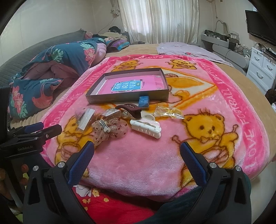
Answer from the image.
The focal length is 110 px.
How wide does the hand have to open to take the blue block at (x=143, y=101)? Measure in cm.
3.2
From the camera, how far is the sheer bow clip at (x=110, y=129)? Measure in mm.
235
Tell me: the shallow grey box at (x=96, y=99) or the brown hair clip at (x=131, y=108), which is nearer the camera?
brown hair clip
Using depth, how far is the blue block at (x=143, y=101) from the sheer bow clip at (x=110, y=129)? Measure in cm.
13.5
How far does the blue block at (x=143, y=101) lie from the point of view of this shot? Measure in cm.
31.6
